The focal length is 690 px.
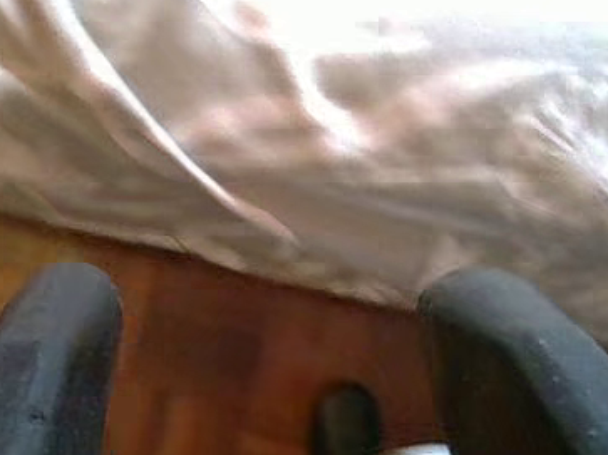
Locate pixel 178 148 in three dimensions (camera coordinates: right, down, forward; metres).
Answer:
(-0.054, -0.034, 0.291)

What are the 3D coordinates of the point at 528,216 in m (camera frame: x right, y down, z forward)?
(0.099, -0.004, 0.318)

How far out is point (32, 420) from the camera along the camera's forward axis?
0.195 feet

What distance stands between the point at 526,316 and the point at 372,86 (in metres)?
0.215

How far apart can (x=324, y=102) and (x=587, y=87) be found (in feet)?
0.348

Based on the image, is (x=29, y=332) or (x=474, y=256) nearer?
(x=29, y=332)

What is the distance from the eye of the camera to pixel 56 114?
0.937ft

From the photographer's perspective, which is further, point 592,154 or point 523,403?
point 592,154

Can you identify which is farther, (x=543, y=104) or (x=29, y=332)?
(x=543, y=104)

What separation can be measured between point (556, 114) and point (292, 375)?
475 mm

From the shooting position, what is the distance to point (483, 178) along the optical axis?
30.1 cm

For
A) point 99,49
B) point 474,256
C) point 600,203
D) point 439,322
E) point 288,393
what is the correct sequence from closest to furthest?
1. point 439,322
2. point 99,49
3. point 600,203
4. point 474,256
5. point 288,393

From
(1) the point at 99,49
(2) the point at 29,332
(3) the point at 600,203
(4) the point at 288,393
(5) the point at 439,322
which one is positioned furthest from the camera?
(4) the point at 288,393

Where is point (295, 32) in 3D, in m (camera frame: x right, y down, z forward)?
(-0.004, -0.079, 0.282)

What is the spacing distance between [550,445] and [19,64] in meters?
0.265

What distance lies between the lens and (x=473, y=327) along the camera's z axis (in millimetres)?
89

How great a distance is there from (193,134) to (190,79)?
2.3cm

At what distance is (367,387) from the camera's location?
715 millimetres

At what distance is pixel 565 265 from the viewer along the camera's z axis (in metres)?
0.363

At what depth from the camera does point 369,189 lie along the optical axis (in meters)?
0.307

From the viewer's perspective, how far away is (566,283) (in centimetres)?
38.4

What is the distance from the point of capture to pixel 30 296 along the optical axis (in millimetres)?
84

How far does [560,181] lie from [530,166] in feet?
0.052
